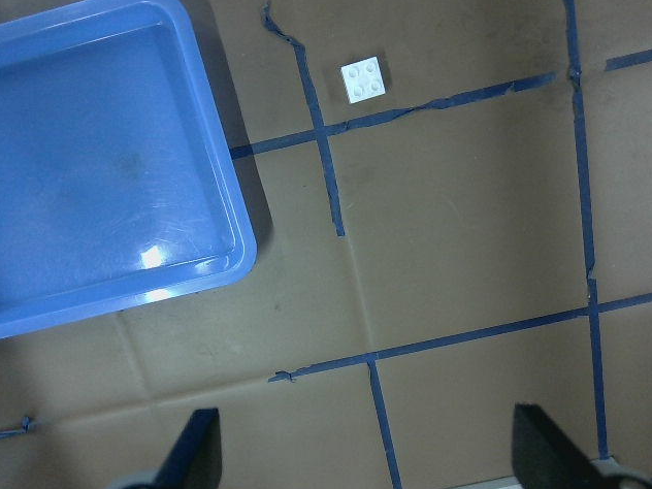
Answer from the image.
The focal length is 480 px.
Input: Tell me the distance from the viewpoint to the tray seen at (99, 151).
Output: 448 mm
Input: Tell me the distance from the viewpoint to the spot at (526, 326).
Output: 504 mm
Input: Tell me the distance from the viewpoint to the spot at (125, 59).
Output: 426 mm
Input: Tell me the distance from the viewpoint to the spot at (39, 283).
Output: 486 mm
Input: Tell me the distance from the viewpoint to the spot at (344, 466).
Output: 552 mm
